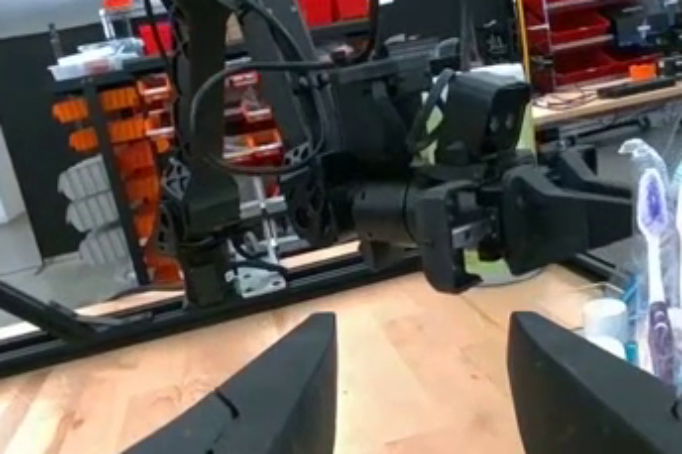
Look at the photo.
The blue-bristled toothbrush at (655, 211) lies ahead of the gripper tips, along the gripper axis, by 14.7 cm.
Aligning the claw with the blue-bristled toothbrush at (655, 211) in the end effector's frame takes 10.8 cm right and 2.8 cm down.
